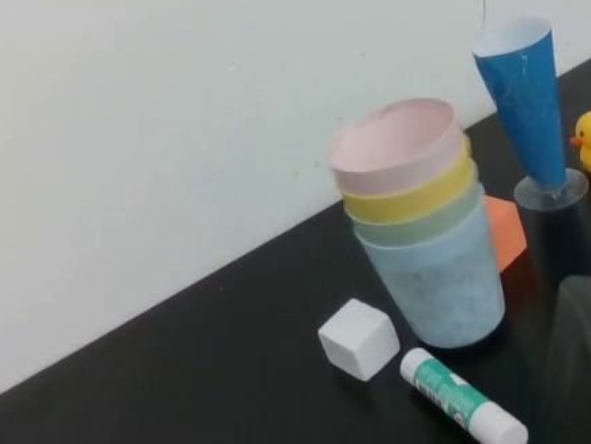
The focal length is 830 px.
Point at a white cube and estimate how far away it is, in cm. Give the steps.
Position in the image: (358, 338)
Edges: (333, 364), (385, 315)
Size in the image = √((385 − 333)² + (364 − 315)²) = 71 px
True size ≈ 4.7 cm
Depth = focal length × true size / size in the image = 830 × 4.7 / 71 = 54.9 cm
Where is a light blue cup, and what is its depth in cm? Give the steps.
Position in the image: (443, 283)
Edges: (390, 292), (496, 267)
Size in the image = √((496 − 390)² + (292 − 267)²) = 109 px
True size ≈ 6.5 cm
Depth = focal length × true size / size in the image = 830 × 6.5 / 109 = 49.5 cm
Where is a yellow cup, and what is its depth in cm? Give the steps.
Position in the image: (383, 209)
Edges: (353, 214), (473, 173)
Size in the image = √((473 − 353)² + (214 − 173)²) = 127 px
True size ≈ 7.1 cm
Depth = focal length × true size / size in the image = 830 × 7.1 / 127 = 46.4 cm
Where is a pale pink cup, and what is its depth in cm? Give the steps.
Position in the image: (406, 143)
Edges: (332, 172), (458, 124)
Size in the image = √((458 − 332)² + (172 − 124)²) = 135 px
True size ≈ 7.3 cm
Depth = focal length × true size / size in the image = 830 × 7.3 / 135 = 44.9 cm
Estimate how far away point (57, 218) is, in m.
0.608
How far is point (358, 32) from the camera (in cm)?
67.8
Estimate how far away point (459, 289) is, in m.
0.476
